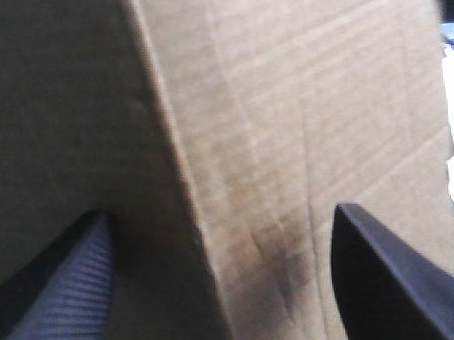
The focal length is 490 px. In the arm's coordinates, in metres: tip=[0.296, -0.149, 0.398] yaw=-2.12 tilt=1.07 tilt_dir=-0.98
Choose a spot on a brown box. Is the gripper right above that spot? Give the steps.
Brown box: at (211, 70)
Where the gripper would land: (223, 243)
Offset right in the picture ~ -0.020 m
Offset up in the picture ~ 0.027 m
Picture right, in the arm's axes = (cos(yaw), sin(yaw)) = (cos(-2.12), sin(-2.12)) = (-0.522, -0.853)
Picture up, in the arm's axes = (-sin(yaw), cos(yaw)) = (0.853, -0.522)
Move = offset right * picture right + offset up * picture up = -0.020 * (-0.522, -0.853) + 0.027 * (0.853, -0.522) = (0.033, 0.003) m
Target = tip + move = (0.296, -0.149) + (0.033, 0.003) = (0.329, -0.146) m
Length of the move = sqrt(0.033**2 + 0.003**2) = 0.033 m
Lined up (within 0.02 m)? 0.033 >= 0.02, so no
